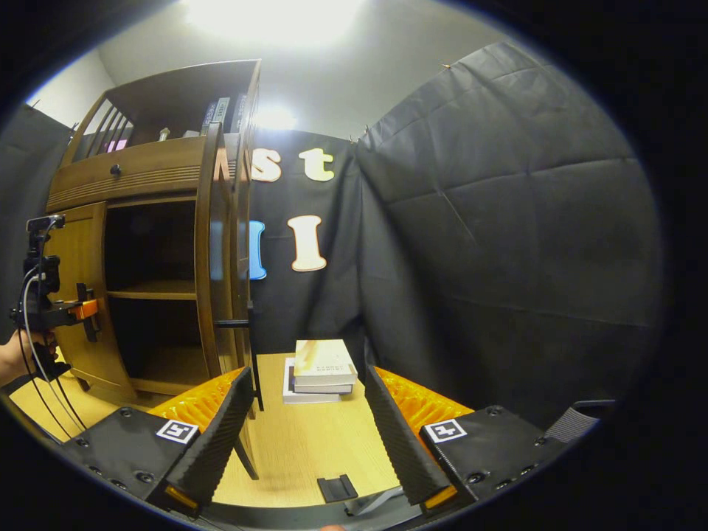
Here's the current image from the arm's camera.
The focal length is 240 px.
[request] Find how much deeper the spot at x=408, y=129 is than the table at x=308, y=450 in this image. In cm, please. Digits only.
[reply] 46.1
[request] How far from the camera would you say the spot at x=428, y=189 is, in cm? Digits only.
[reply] 74.0
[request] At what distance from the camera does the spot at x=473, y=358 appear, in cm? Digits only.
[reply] 56.8
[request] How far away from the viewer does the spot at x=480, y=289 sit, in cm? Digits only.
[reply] 56.1
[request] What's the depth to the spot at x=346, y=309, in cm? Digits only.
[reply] 117.6
